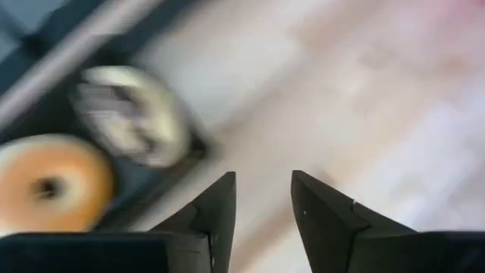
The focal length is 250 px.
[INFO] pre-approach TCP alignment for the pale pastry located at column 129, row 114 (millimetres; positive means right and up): (-87, 15)
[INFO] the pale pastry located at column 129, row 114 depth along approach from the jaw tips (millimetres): 63
